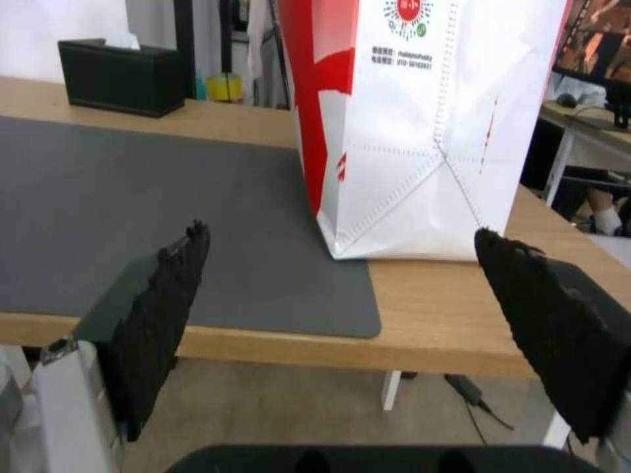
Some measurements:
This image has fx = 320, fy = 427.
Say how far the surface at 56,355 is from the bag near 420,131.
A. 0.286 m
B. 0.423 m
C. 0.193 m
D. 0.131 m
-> A.
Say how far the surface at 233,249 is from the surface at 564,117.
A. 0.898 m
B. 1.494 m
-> B.
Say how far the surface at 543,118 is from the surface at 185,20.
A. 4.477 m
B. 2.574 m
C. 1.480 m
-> C.
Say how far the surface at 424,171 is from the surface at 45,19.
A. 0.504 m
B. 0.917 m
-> B.
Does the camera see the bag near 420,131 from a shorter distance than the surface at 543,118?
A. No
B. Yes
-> B.
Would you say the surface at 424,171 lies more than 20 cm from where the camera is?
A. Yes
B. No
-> A.
